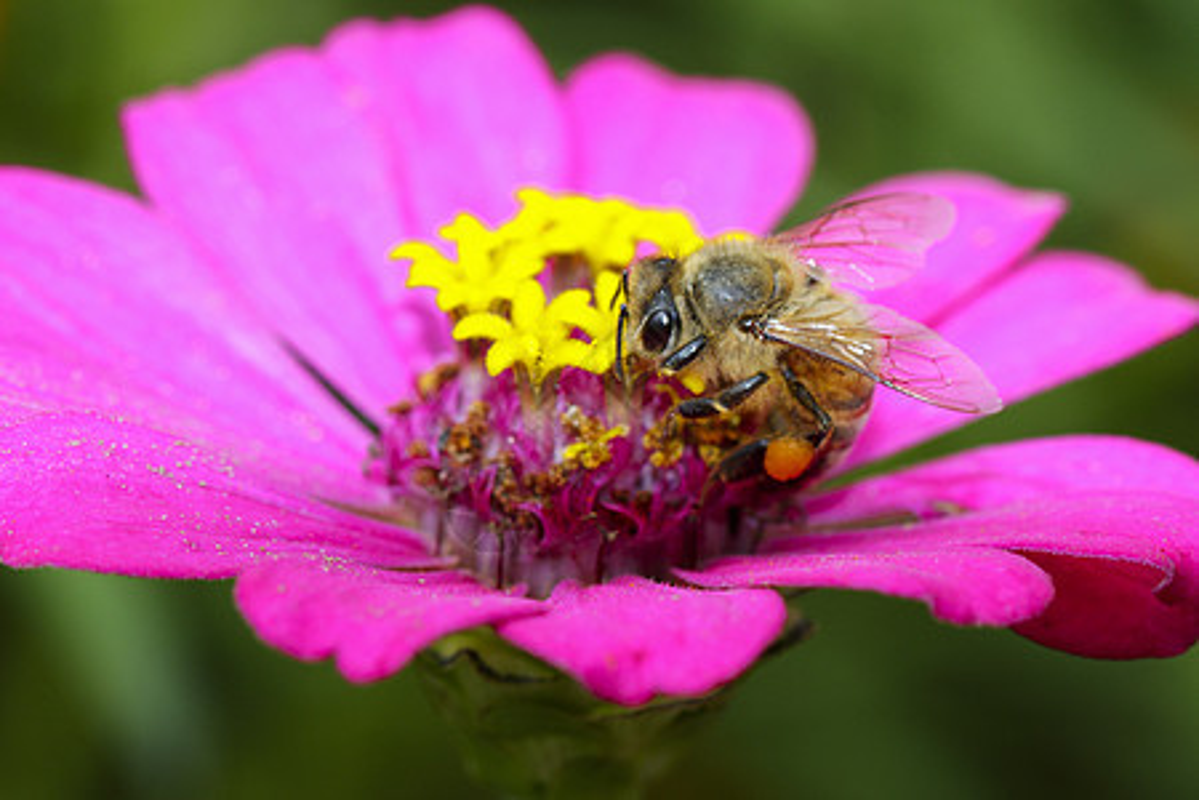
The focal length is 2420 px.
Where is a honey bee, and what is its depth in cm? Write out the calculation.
Pixel: (798, 332)
Opposite edges: (616, 353), (965, 356)
Span in pixels = sqrt((965 - 616)^2 + (356 - 353)^2) = 349 px
Actual span: about 1.2 cm
Depth = focal length * actual span / span in pixels = 2420 * 1.2 / 349 = 8.3 cm
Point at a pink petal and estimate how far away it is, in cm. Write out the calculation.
Pixel: (291, 212)
Opposite edges: (203, 84), (406, 388)
Span in pixels = sqrt((406 - 203)^2 + (388 - 84)^2) = 366 px
Actual span: about 1.5 cm
Depth = focal length * actual span / span in pixels = 2420 * 1.5 / 366 = 9.9 cm
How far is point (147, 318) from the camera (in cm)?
9.4
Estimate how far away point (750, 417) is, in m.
0.086
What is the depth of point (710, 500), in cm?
8.7
